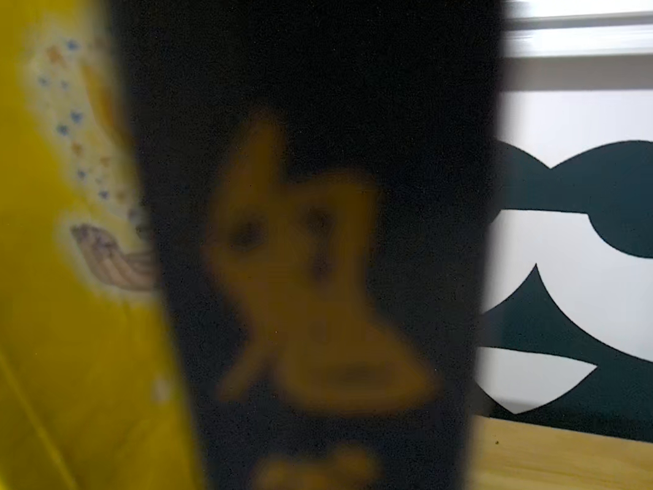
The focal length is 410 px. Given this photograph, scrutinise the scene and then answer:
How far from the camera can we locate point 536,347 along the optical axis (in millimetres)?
332

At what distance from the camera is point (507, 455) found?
0.657 feet

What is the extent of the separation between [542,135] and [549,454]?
0.196 meters

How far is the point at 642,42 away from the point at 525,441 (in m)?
0.217

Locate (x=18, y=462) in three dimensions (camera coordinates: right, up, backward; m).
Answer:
(-0.043, -0.029, -0.064)

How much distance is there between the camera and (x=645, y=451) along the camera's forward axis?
192 mm

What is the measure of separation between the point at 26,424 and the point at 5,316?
0.049ft

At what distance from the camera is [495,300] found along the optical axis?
33.2 cm

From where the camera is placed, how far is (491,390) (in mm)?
361

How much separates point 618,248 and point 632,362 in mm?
97

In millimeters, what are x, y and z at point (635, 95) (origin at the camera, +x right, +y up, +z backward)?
(202, 91, -249)

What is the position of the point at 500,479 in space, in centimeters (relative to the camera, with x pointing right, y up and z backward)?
(8.5, -10.8, -18.9)

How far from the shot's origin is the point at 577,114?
265mm

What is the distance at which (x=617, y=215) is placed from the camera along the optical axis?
0.277 metres

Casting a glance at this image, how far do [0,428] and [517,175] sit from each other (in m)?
0.305

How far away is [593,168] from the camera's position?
273 mm

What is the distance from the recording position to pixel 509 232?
31.0cm
